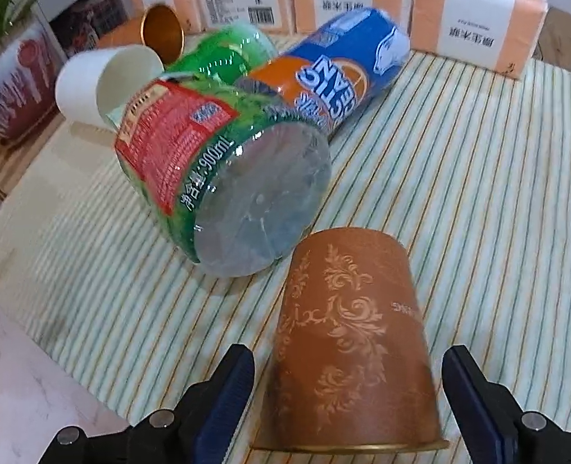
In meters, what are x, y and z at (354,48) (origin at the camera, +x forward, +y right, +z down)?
(0.192, 0.039, -0.116)

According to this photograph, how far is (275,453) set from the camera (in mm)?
142

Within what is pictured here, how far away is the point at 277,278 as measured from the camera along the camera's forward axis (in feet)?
0.617

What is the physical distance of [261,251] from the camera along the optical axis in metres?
0.168

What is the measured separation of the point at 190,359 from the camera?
174 millimetres

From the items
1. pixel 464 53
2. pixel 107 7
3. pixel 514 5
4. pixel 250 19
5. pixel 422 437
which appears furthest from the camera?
pixel 107 7

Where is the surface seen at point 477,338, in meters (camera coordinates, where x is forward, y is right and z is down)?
(0.150, 0.096, 0.053)

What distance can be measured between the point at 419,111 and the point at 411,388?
0.210 m

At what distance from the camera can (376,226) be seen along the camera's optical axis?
0.633 ft

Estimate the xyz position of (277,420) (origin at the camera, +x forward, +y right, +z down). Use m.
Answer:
(0.093, -0.004, 0.056)

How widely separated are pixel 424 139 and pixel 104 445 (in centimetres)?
24.0

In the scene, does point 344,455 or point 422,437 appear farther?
point 344,455

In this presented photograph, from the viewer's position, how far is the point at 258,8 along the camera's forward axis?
303 mm

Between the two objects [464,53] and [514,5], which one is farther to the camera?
[464,53]

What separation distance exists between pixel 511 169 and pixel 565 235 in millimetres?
59

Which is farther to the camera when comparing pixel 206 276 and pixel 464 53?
pixel 464 53

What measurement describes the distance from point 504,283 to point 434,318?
0.047 metres

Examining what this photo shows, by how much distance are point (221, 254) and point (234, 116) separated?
58 millimetres

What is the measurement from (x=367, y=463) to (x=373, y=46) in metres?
0.238

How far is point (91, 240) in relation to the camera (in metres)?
0.229

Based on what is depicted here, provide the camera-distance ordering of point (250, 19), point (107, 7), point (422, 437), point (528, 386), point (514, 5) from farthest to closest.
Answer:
point (107, 7), point (250, 19), point (514, 5), point (528, 386), point (422, 437)

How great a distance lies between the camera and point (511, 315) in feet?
0.494

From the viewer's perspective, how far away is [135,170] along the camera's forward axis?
0.538 feet
